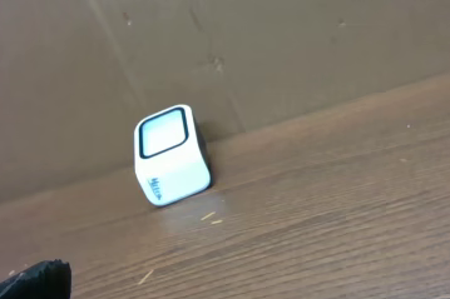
1. What would you say the width of the scanner at (169, 154) is?
10 centimeters.
2. What distance is the scanner at (169, 154) from the camera at?
53 centimeters.
